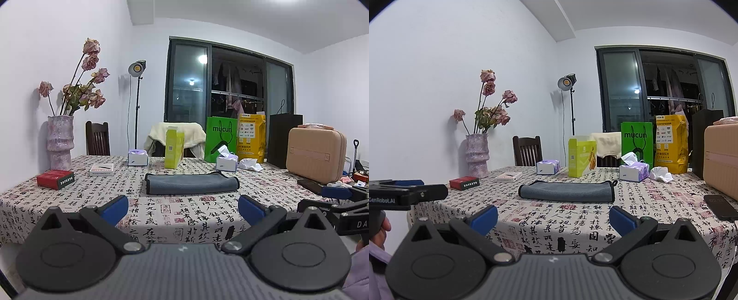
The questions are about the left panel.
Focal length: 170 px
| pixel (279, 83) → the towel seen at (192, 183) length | 3.01 meters |
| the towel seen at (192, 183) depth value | 0.51 meters |
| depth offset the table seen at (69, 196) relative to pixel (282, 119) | -0.50 meters |
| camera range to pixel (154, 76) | 2.20 meters |
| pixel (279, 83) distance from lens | 2.57 meters |
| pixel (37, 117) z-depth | 0.50 meters |
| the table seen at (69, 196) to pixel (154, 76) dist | 2.17 meters |
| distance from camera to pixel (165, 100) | 2.34 meters |
